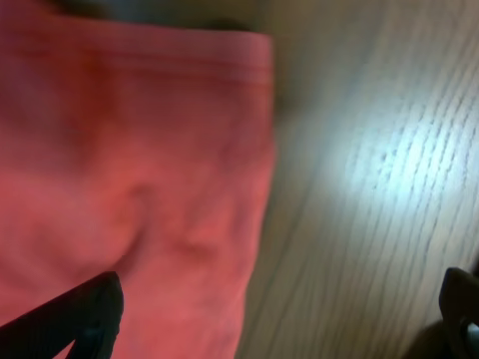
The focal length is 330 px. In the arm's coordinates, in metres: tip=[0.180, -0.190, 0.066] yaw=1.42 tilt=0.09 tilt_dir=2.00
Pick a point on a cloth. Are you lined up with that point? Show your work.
Cloth: at (118, 134)
Spot straight below the gripper: (267, 190)
Offset right in the image ≈ -0.069 m
Offset up in the image ≈ 0.031 m
Image right, in the arm's axes = (cos(yaw), sin(yaw)) = (cos(1.42), sin(1.42)) = (0.150, 0.989)
Image up, in the arm's axes = (-sin(yaw), cos(yaw)) = (-0.989, 0.150)
Move = offset right × image right + offset up × image up = -0.069 × (0.150, 0.989) + 0.031 × (-0.989, 0.150) = (-0.041, -0.064) m
Target = tip + move = (0.180, -0.190) + (-0.041, -0.064) = (0.139, -0.254) m
Length of the move = √((-0.041)² + (-0.064)²) = 0.076 m
Lined up (within 0.02 m)? 0.076 ≥ 0.02, so no
